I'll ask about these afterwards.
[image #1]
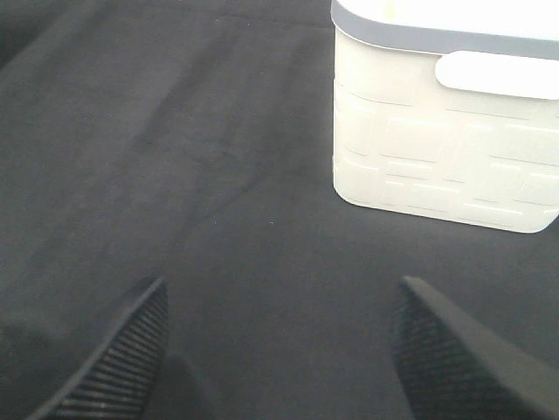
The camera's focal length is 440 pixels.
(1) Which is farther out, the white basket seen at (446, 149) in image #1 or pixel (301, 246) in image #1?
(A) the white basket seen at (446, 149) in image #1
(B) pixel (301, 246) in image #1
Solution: (B) pixel (301, 246) in image #1
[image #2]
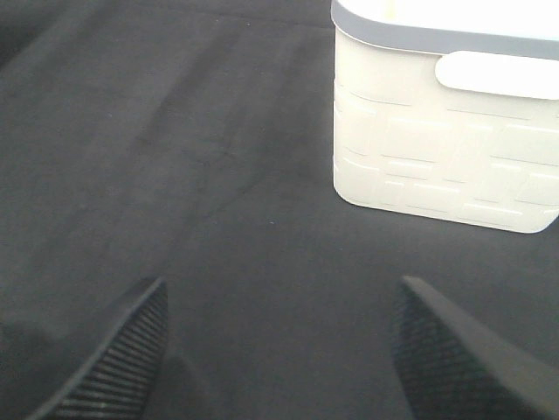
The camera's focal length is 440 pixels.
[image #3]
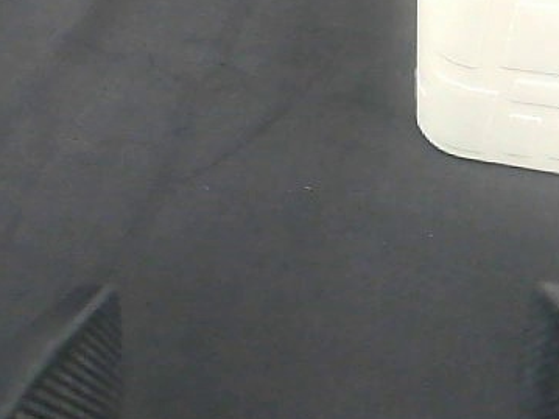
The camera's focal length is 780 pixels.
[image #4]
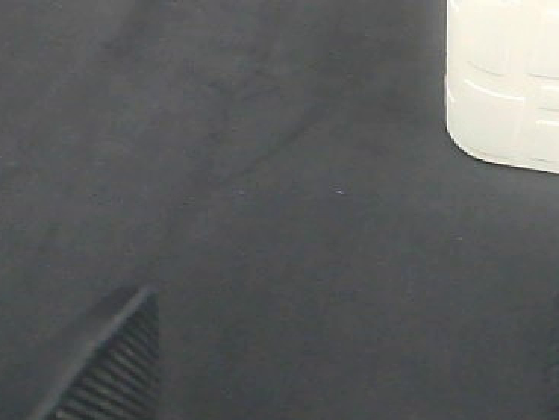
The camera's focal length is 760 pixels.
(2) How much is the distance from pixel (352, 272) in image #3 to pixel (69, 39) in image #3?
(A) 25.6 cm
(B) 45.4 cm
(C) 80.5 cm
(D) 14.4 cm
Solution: (A) 25.6 cm
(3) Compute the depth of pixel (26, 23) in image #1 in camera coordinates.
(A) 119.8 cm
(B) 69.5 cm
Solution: (B) 69.5 cm
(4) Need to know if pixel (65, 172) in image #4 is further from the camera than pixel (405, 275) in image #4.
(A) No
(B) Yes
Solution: (B) Yes
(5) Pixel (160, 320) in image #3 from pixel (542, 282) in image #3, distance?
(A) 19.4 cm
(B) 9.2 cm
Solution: (A) 19.4 cm
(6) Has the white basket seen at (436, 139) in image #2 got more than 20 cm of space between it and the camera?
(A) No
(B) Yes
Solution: (B) Yes
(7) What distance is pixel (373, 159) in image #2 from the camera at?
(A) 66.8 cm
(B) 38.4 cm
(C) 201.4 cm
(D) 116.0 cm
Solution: (B) 38.4 cm
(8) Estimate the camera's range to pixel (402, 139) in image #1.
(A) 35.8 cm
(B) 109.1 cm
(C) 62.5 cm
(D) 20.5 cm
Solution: (A) 35.8 cm
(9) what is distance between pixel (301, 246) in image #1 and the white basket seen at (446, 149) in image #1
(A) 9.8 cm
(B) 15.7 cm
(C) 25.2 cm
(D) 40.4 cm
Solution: (B) 15.7 cm
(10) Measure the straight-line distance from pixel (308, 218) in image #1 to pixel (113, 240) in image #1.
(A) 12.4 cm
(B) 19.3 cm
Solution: (B) 19.3 cm
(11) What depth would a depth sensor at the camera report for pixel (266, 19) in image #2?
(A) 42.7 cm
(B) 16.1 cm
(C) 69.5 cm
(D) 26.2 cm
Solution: (C) 69.5 cm
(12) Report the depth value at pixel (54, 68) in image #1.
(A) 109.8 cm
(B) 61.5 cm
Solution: (B) 61.5 cm
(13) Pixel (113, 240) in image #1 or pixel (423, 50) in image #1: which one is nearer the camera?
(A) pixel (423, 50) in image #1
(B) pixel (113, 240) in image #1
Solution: (A) pixel (423, 50) in image #1
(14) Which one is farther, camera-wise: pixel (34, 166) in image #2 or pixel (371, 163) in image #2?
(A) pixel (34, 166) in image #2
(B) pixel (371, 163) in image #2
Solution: (A) pixel (34, 166) in image #2
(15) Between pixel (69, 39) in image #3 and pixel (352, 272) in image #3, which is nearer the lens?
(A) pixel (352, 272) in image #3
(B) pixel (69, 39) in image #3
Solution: (A) pixel (352, 272) in image #3
